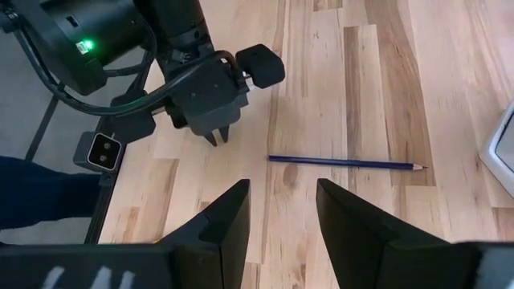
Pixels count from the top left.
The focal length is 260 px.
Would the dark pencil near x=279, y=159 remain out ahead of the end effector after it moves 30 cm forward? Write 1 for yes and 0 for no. 0
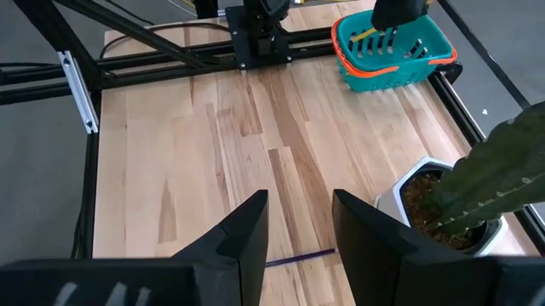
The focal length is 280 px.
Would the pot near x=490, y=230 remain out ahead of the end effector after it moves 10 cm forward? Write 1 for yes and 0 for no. 1
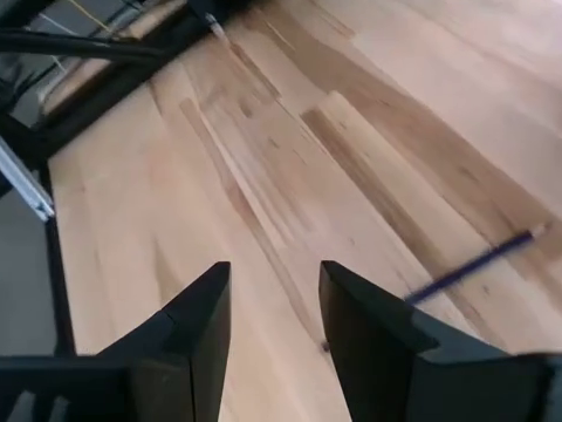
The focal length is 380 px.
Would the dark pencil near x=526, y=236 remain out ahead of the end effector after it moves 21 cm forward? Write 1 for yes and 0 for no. 0
